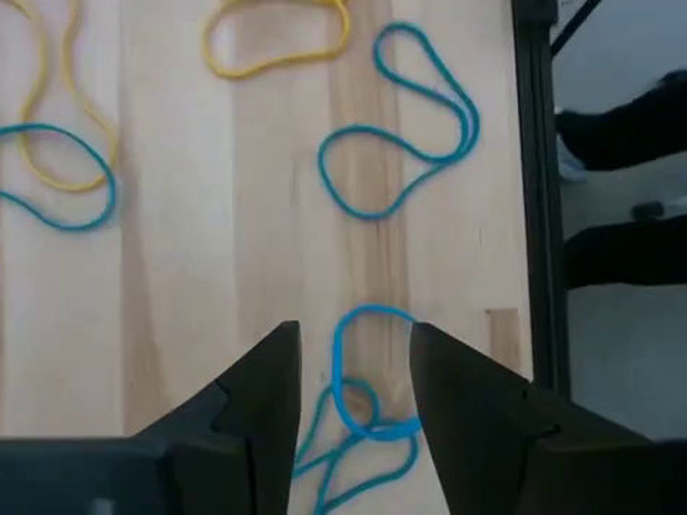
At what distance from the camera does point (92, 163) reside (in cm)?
18.1

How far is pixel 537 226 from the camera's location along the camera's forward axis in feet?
0.764

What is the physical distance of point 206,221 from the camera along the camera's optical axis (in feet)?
0.629

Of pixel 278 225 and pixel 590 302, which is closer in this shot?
pixel 278 225

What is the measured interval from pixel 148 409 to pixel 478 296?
154 millimetres

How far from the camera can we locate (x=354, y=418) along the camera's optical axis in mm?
203

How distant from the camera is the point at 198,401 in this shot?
66mm

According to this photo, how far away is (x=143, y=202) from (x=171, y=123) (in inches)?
1.38

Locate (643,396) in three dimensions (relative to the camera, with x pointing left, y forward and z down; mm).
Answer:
(-776, 1237, 363)

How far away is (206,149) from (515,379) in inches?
6.26

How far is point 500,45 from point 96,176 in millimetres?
198

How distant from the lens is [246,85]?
199 millimetres

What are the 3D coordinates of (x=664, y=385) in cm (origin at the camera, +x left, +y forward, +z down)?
(-84.4, 125.8, 33.8)

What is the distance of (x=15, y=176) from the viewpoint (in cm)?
17.3

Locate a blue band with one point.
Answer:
(358, 401)

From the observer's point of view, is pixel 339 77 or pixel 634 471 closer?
pixel 634 471

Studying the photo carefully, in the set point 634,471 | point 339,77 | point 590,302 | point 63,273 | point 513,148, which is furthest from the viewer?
point 590,302

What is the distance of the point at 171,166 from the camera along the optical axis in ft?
0.620
